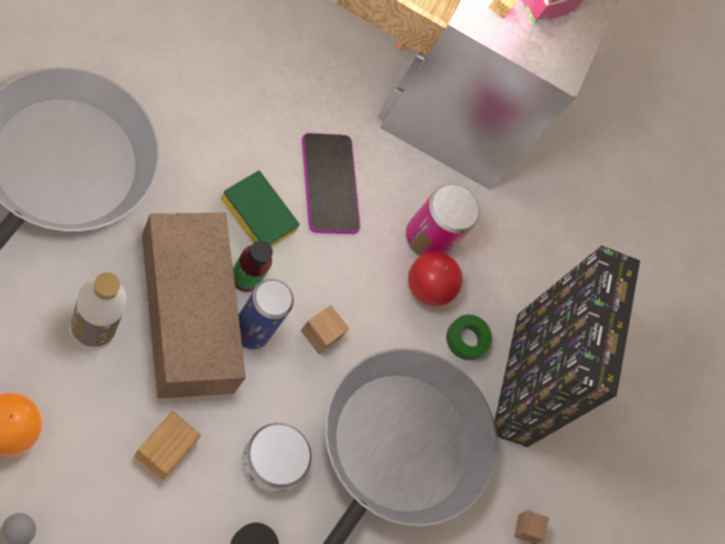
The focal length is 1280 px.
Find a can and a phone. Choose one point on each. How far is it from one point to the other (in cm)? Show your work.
Can: pixel (442, 220), depth ≈ 173.9 cm
Phone: pixel (330, 183), depth ≈ 182.6 cm
Gap in the image plane ≈ 16.5 cm
Depth gap = 182.6 - 173.9 = 8.7 cm
Total distance = sqrt(gap in the image plane^2 + depth gap^2) = sqrt(16.5^2 + 8.7^2) = 18.7 cm
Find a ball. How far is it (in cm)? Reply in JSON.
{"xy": [18, 529], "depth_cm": 150.2}
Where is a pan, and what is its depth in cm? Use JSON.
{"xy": [72, 150], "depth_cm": 173.2}
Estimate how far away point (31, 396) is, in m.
1.601
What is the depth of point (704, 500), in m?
1.828
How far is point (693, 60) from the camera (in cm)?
212.0
